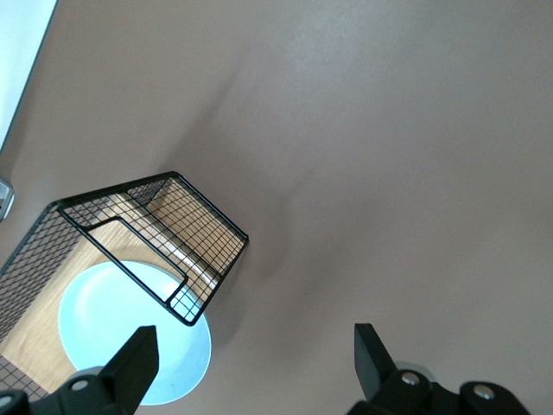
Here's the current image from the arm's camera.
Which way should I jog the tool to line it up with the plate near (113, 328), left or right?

Left.

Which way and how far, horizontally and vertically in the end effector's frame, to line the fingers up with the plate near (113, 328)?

Left 18.5cm / down 11.0cm.

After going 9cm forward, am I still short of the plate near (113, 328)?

Yep.

